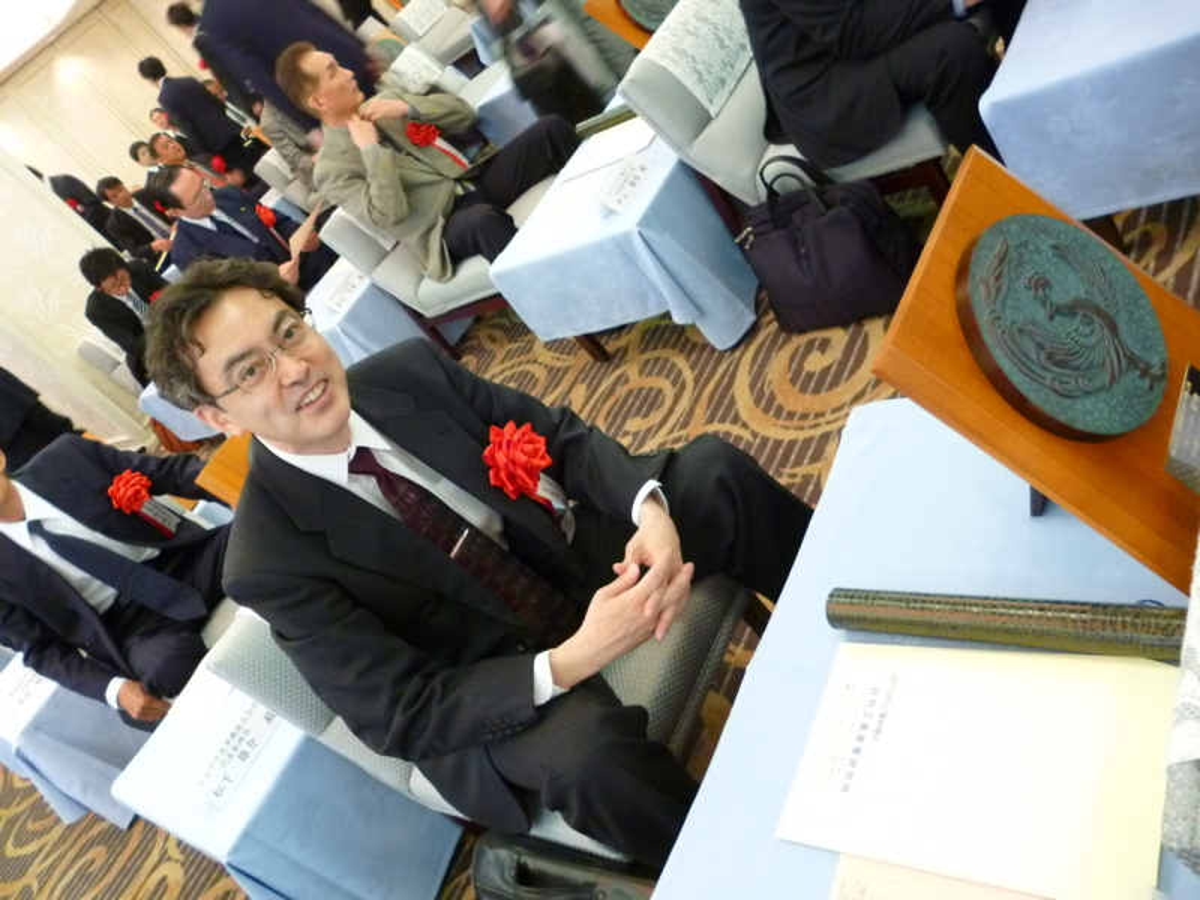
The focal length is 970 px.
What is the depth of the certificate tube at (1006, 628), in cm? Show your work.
Opposite edges: (826, 600), (1184, 635)
True size ≈ 34.9 cm
Size in pixels = √((1184 − 826)² + (635 − 600)²) = 360 px
Distance = focal length × true size ÷ size in pixels = 970 × 34.9 ÷ 360 = 94.0 cm
